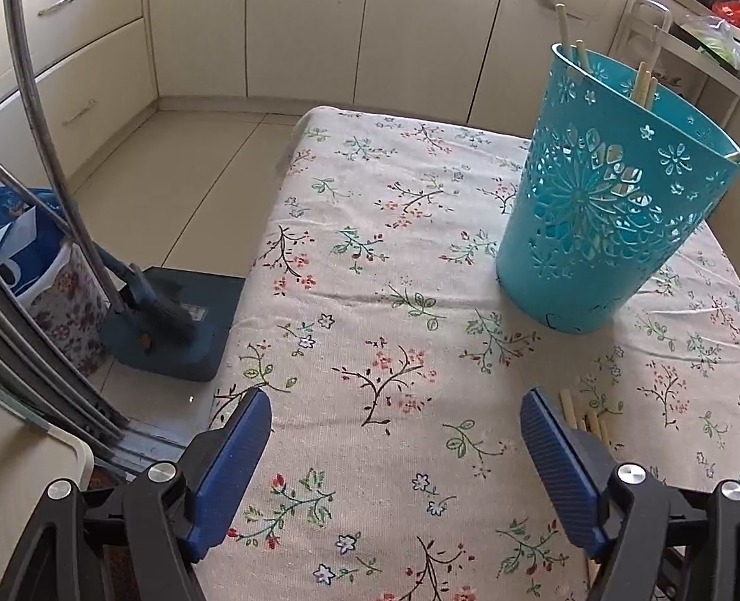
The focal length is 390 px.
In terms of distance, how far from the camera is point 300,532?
153mm

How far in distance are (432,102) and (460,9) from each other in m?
0.331

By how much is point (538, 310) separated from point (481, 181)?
0.155 meters

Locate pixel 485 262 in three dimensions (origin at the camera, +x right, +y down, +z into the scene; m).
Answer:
(0.084, -0.027, 0.277)

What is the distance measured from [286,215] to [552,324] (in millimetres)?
204

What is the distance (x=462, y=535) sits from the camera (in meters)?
0.159

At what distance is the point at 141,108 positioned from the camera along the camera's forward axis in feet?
3.625

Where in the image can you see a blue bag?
[19,245]

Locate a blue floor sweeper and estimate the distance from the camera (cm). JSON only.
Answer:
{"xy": [166, 322], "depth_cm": 59.1}

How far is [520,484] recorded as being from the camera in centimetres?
17.8

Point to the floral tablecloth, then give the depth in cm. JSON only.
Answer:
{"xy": [384, 283], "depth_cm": 25.2}

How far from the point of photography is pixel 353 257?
26.3cm

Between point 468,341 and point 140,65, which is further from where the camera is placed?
point 140,65

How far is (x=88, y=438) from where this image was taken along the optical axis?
1.510 ft

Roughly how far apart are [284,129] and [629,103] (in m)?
1.223

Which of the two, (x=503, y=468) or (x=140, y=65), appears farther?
(x=140, y=65)

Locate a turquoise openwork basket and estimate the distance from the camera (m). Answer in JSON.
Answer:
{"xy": [614, 208], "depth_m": 0.162}

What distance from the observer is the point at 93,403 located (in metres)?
0.473

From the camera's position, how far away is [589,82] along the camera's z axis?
135 mm

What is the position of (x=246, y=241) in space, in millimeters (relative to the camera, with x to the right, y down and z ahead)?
(-287, -134, 874)

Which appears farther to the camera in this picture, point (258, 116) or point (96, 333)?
point (258, 116)
